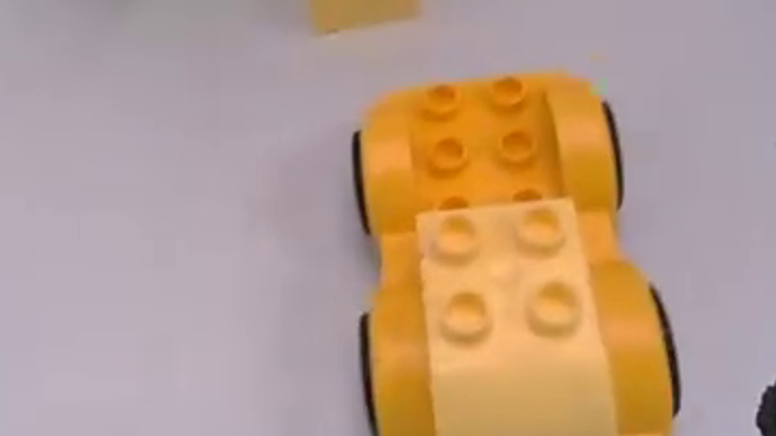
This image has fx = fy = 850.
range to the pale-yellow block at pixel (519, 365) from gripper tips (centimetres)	6.7
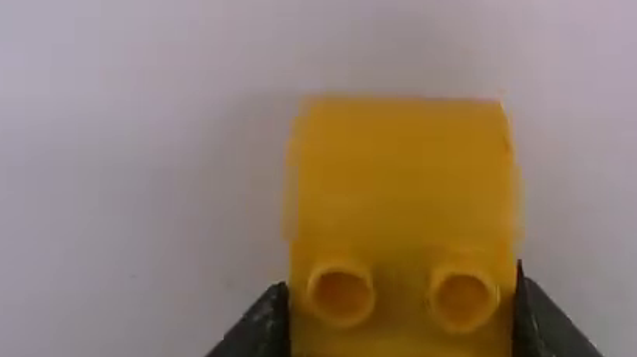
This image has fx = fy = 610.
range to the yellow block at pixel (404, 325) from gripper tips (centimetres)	1.5
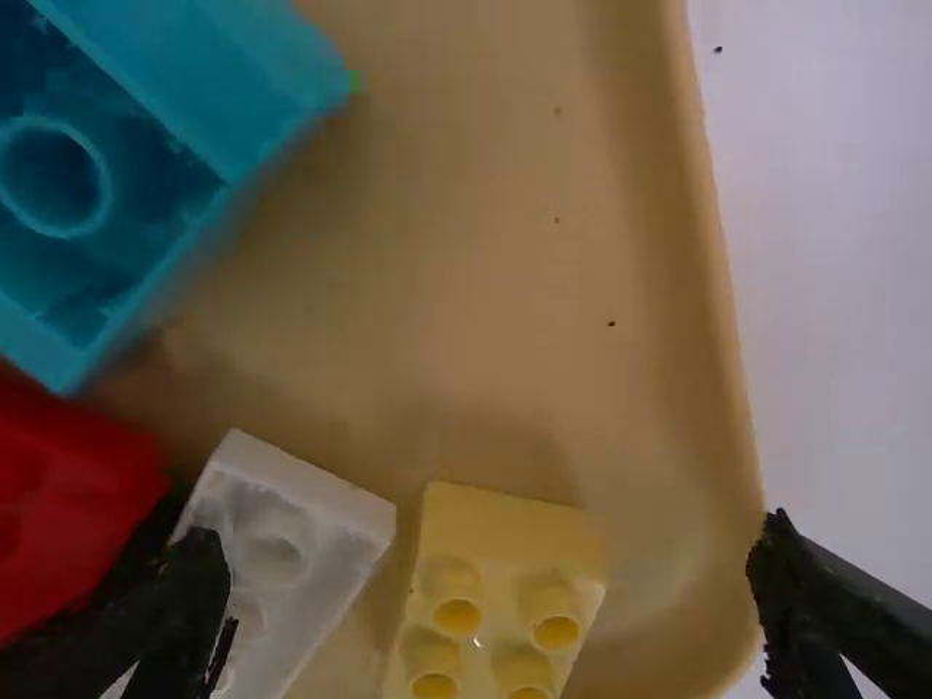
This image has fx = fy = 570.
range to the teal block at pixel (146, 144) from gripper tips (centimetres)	7.7
